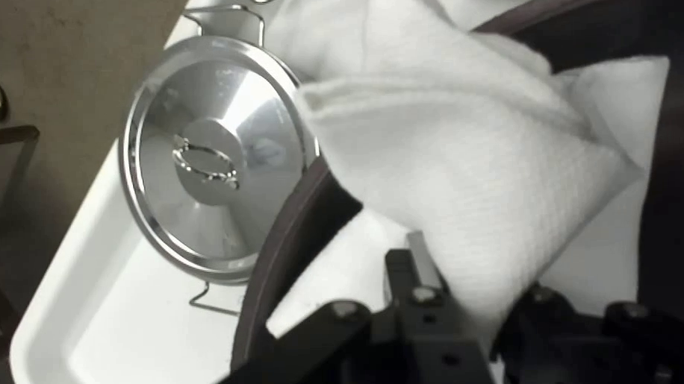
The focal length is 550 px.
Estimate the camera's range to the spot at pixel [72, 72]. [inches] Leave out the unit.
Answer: 56.8
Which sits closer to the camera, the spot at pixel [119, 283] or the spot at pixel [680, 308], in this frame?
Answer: spot at pixel [680, 308]
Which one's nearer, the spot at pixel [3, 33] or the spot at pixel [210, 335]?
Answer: spot at pixel [210, 335]
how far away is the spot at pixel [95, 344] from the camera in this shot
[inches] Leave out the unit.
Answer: 13.1
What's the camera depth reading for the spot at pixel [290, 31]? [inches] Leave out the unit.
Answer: 9.7
